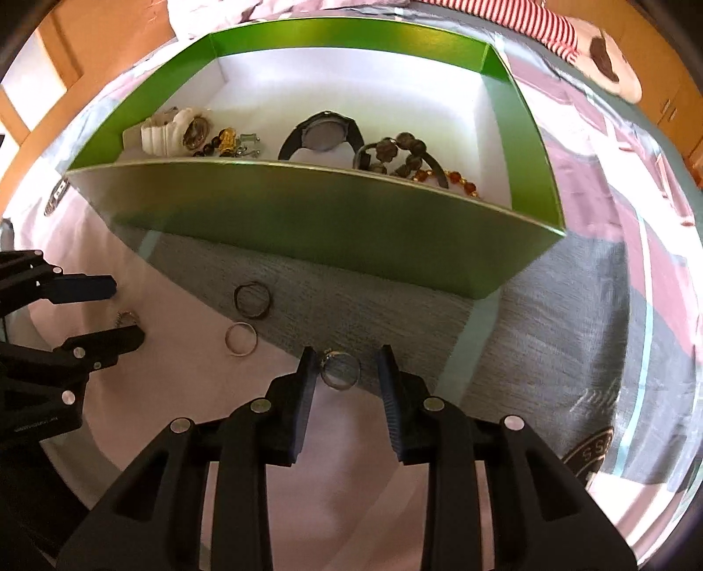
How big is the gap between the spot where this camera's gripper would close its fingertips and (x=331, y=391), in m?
0.02

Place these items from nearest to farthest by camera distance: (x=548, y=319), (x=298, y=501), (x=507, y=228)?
(x=507, y=228)
(x=298, y=501)
(x=548, y=319)

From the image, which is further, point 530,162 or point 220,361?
point 220,361

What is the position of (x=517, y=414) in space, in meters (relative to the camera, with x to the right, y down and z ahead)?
(0.091, 0.069, 0.112)

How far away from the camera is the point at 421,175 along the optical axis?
15.7 centimetres

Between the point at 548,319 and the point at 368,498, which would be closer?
the point at 368,498

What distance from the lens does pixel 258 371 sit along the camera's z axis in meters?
0.12

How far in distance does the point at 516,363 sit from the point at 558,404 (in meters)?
0.04

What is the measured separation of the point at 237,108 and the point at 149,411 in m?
0.26

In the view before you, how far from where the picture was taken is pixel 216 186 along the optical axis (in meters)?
0.09

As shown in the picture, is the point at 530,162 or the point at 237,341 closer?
the point at 530,162

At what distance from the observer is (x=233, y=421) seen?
0.228 ft

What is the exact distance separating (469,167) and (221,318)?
0.619ft

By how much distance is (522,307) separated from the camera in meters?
0.13

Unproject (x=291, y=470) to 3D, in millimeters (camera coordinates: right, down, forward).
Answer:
(-27, 89, 107)

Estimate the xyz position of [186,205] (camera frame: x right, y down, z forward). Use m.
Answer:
(-0.078, -0.039, 0.111)

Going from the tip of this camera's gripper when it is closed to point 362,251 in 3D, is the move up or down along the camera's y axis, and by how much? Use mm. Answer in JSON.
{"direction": "up", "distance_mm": 52}

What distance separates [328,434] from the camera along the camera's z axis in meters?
0.11

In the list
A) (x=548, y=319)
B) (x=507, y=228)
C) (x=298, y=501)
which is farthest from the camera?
(x=548, y=319)

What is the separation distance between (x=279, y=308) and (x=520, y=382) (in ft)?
0.45

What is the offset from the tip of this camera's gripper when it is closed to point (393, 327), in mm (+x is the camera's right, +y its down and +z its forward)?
(21, -16, 2)

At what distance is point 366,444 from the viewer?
112 millimetres

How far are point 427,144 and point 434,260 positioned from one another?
117 millimetres

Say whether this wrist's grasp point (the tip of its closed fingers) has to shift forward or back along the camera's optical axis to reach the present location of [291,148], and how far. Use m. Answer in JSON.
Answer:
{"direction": "forward", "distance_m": 0.020}

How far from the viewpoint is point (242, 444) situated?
0.201ft

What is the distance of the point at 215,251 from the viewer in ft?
0.48

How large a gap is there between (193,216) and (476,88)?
250mm
